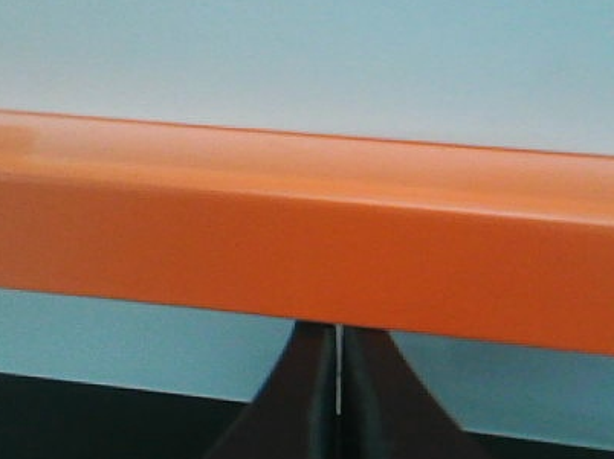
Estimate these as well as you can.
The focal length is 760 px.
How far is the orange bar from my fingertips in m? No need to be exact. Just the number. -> 0.04
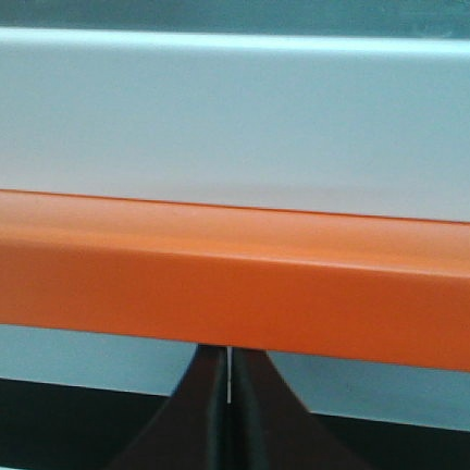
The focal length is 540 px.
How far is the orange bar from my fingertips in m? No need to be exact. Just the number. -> 0.05
